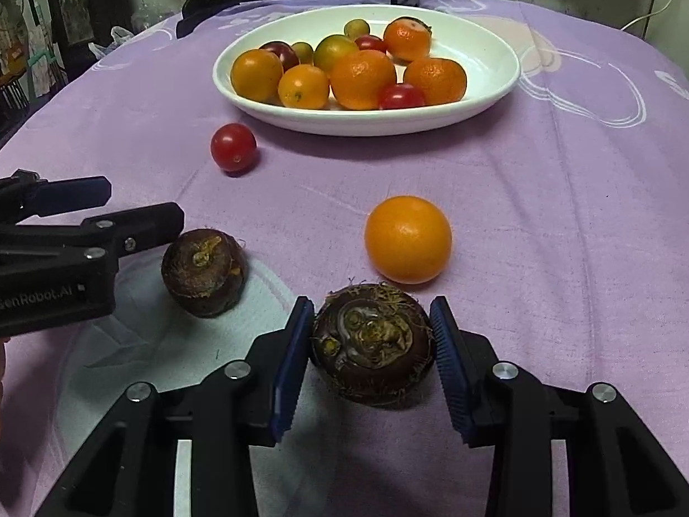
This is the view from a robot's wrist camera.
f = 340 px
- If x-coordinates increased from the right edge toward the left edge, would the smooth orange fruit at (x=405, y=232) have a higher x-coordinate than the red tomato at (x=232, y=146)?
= no
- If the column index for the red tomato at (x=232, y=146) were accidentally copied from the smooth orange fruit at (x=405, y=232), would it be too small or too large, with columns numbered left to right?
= too large
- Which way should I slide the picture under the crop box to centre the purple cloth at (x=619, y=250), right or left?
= left
